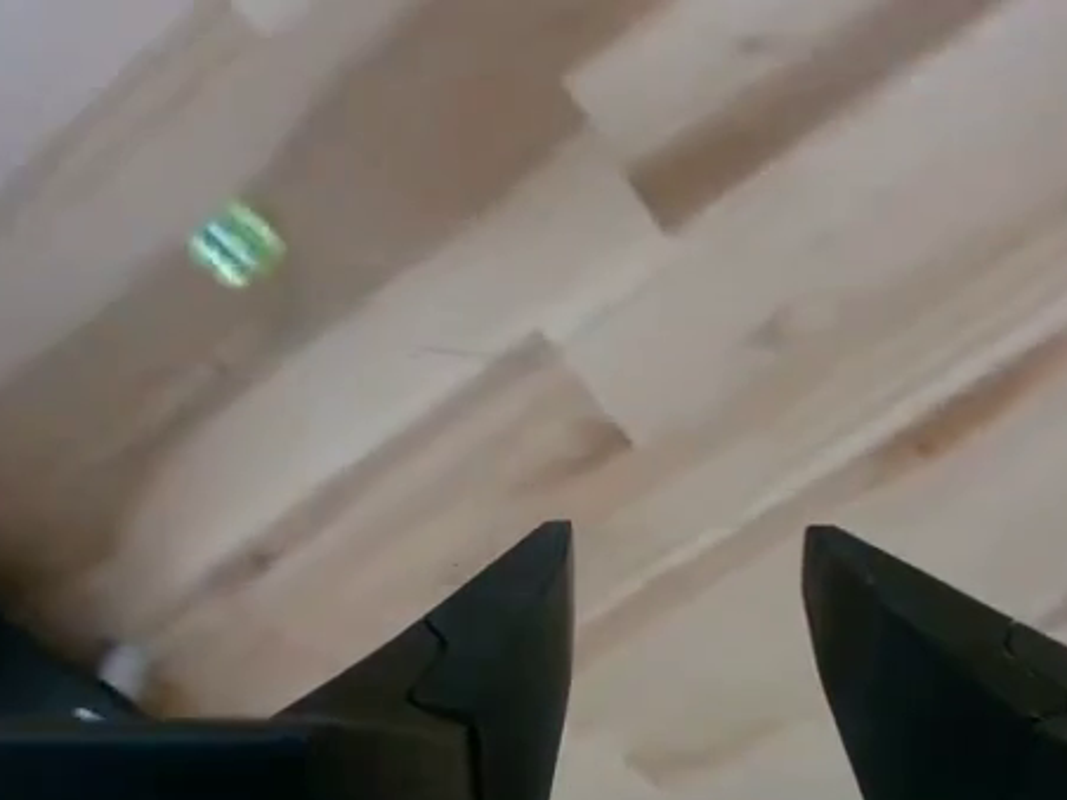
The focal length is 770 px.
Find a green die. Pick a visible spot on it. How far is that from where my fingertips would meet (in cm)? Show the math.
Where the fingertips would meet: at (685, 564), depth ≈ 11.0 cm
Green die: at (232, 241), depth ≈ 18.2 cm
Forward = object depth − fingertip depth = 18.2 − 11.0 = 7.2 cm
Right of the fingertips ≈ -10.2 cm
Down from the fingertips ≈ -6.4 cm
Total distance = √(forward² + right² + down²) = √(7.2² + (-10.2)² + (-6.4)²) = 14.0 cm
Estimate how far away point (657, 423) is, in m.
0.22
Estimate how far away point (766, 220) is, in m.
0.19
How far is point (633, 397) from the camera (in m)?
0.21
